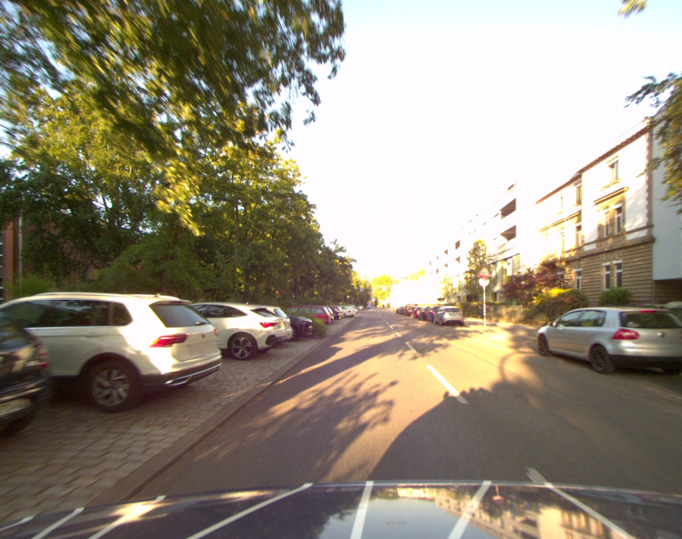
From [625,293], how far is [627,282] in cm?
208

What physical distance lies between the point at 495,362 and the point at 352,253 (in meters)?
40.8

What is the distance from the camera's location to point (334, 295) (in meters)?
64.4

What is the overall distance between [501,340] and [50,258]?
2699cm

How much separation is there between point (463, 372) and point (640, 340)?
358cm

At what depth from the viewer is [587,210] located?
25.7 m

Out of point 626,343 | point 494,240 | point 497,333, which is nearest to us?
point 626,343

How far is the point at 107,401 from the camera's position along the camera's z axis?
4.75 meters

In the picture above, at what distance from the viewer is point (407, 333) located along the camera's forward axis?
58.7ft

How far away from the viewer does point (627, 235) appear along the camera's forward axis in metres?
21.2

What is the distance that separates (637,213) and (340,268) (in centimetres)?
3469

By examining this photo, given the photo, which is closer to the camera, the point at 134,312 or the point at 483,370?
the point at 134,312

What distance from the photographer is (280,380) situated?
773cm

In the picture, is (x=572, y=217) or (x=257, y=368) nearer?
(x=257, y=368)

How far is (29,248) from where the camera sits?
883 inches

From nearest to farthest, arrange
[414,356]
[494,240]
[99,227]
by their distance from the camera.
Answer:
[414,356] → [99,227] → [494,240]

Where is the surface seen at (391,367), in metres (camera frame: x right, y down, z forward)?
(1.35, 2.57, 8.69)

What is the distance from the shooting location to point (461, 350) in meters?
11.4

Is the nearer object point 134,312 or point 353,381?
point 134,312

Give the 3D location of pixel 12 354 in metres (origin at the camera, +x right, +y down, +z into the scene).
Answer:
(-3.35, 0.90, 3.81)

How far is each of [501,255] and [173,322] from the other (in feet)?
134

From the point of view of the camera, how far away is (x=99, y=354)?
16.0 ft

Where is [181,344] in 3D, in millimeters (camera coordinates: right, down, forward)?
(-2294, 1121, 5220)
